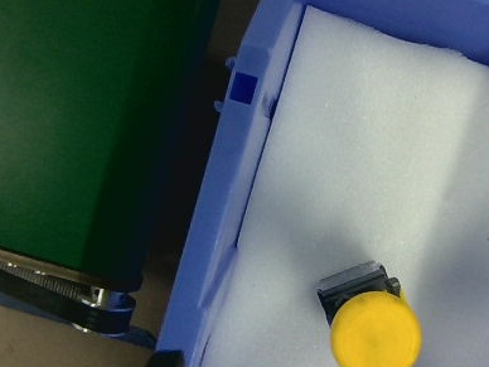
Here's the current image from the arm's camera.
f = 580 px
> How far apart sideways are the gripper tips and the yellow button, and in what direction?
1.5 cm right or so.
> How far must I push the gripper forward so the fingertips line up with the yellow button?
Around 9.8 cm forward.
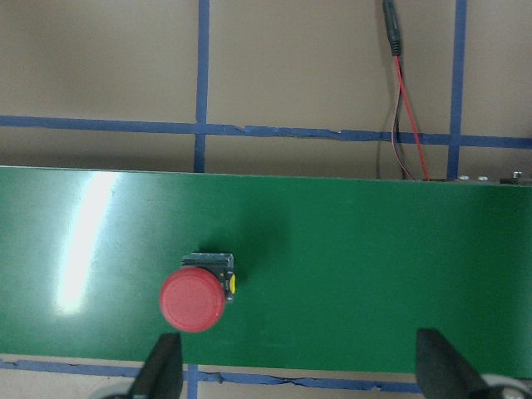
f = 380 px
> How far apart sideways are the gripper tips and the red button, and in what direction?
5.9 cm left or so.
> How far must I push the gripper forward so the fingertips line up with the red button?
Around 8.1 cm forward.
